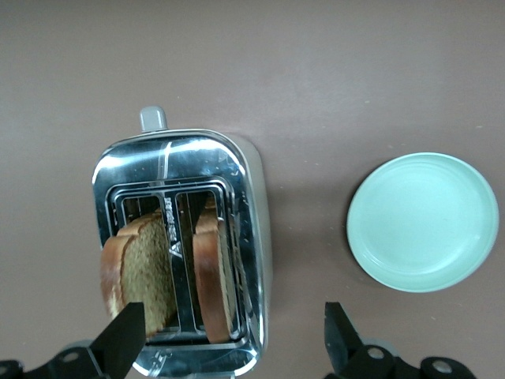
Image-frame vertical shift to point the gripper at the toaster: up
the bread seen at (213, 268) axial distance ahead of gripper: 0.077 m
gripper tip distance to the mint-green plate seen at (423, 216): 0.373 m
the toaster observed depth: 0.273 m
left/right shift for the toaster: left by 0.073 m
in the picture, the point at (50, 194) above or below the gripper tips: above
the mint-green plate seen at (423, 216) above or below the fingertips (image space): above
